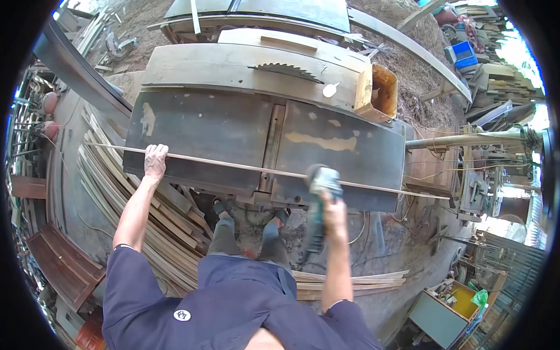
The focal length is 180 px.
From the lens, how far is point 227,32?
522 millimetres

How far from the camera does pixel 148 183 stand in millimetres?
419

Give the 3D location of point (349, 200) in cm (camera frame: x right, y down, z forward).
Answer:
(27.2, 10.0, 66.4)

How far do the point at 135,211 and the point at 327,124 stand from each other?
666mm

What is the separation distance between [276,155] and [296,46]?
0.45m

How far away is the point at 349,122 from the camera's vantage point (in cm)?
64.9

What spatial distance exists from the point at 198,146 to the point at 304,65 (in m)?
0.49

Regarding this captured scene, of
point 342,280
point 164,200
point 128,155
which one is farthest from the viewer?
point 164,200

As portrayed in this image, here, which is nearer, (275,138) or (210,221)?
(275,138)

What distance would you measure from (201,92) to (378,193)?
80.8 centimetres

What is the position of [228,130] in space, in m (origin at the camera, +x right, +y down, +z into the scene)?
(-0.176, -0.151, 0.582)

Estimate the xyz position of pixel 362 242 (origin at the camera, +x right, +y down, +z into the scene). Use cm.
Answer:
(78.8, 64.7, 150.4)

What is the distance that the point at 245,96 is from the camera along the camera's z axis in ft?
1.90

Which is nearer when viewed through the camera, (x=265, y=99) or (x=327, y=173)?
(x=327, y=173)

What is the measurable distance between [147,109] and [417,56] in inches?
76.91

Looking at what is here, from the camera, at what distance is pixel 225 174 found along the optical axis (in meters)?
0.59

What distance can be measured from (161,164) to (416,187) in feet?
6.76

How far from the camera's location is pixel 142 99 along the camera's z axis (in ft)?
1.69

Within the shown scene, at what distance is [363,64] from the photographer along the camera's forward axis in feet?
2.03

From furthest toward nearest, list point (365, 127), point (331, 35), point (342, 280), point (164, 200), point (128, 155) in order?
point (164, 200), point (331, 35), point (365, 127), point (128, 155), point (342, 280)

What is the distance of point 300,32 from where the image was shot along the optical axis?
77.7cm

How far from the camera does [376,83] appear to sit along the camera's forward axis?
56.9 centimetres

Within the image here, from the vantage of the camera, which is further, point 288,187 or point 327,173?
point 288,187
